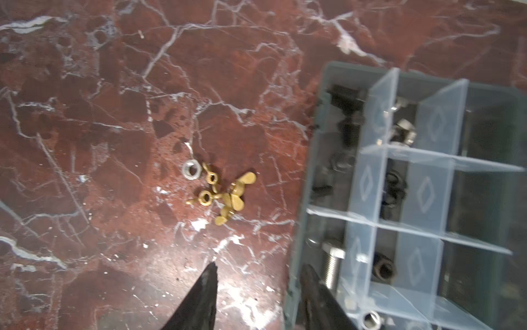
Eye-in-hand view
Question: With x set to the screws at (332, 265)'s center column, would img[:, :x] contain the loose nuts at (216, 195)'s center?
Answer: Yes

Question: If you number the objects in this photo along a horizontal line so that the screws at (332, 265) gets a smaller number than the loose nuts at (216, 195), do you start counting from the left or right?
Answer: Right

Question: Sliding a ruler held flat across the picture from its top edge downward, which of the screws at (332, 265) or the loose nuts at (216, 195) does the ruler reach first?
Answer: The loose nuts

